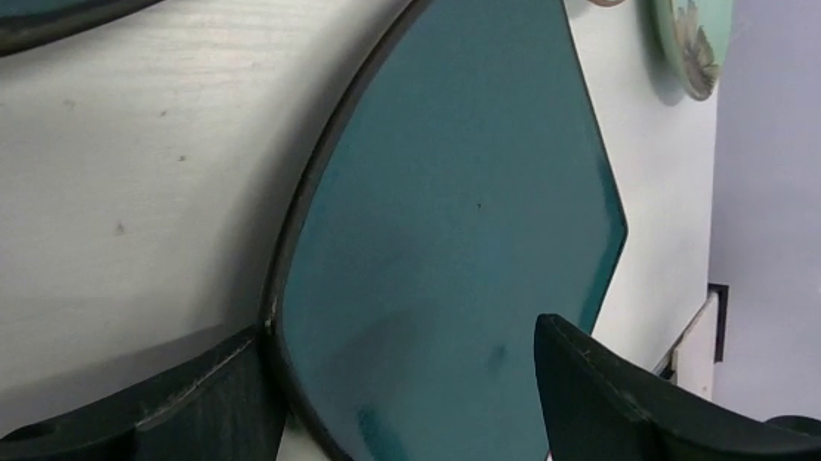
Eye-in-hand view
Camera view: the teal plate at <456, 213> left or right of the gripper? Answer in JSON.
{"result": "right"}

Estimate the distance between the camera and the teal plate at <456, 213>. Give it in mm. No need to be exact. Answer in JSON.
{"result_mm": 189}

